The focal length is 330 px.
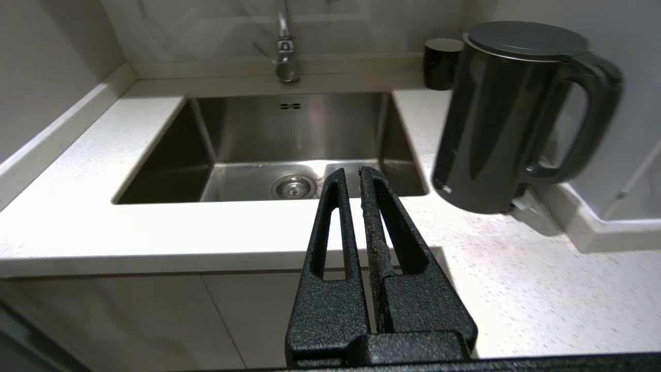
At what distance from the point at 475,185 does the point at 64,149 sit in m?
0.726

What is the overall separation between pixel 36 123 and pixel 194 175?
0.303m

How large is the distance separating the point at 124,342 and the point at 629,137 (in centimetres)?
82.9

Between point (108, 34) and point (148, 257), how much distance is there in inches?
24.89

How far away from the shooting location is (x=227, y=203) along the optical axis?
1.662ft

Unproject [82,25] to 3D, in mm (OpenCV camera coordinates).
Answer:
(-525, -350, 694)

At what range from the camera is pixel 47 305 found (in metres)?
0.517

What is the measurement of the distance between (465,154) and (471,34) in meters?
0.148

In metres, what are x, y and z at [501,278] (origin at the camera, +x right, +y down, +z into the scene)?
(0.205, 0.106, 0.398)

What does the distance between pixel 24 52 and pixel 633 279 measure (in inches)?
37.86

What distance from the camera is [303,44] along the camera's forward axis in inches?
32.51

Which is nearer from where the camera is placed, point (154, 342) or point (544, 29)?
point (544, 29)

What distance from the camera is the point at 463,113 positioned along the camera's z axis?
0.424 m

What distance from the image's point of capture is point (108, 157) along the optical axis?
0.604 meters

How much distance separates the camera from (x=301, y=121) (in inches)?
33.83

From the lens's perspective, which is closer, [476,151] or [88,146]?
[476,151]

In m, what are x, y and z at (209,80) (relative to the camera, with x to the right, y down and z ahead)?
(-0.314, -0.284, 0.854)

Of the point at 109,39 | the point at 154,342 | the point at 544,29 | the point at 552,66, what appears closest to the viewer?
the point at 552,66

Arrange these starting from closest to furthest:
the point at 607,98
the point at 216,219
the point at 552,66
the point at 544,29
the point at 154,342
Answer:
the point at 607,98 → the point at 552,66 → the point at 544,29 → the point at 216,219 → the point at 154,342

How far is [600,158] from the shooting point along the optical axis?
1.316ft

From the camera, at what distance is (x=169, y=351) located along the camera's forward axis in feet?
2.120

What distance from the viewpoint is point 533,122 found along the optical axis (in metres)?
0.387

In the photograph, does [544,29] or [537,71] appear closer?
[537,71]
